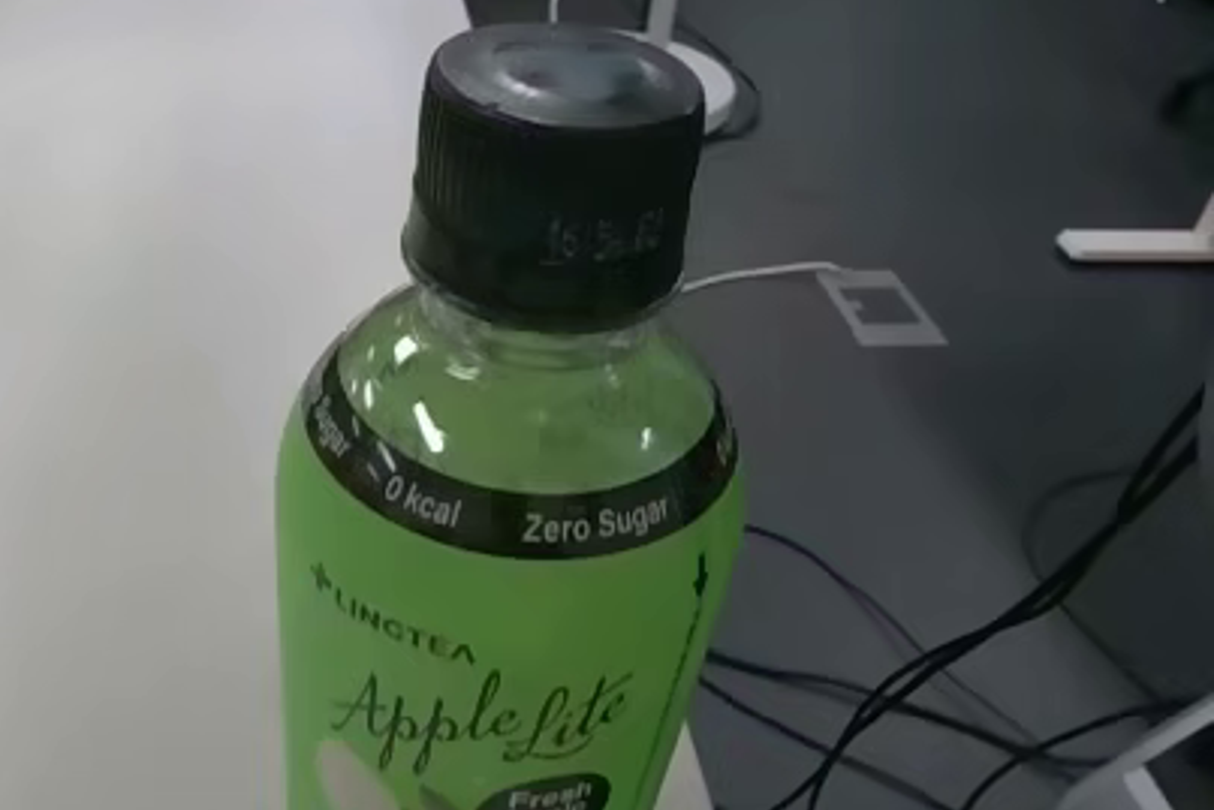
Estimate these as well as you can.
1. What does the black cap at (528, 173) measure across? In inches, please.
about 1.1 inches
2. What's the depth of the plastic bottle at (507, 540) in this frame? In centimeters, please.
about 13.3 centimeters
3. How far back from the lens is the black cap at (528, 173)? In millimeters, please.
about 119 millimeters
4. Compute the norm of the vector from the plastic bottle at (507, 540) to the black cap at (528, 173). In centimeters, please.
about 4.0 centimeters
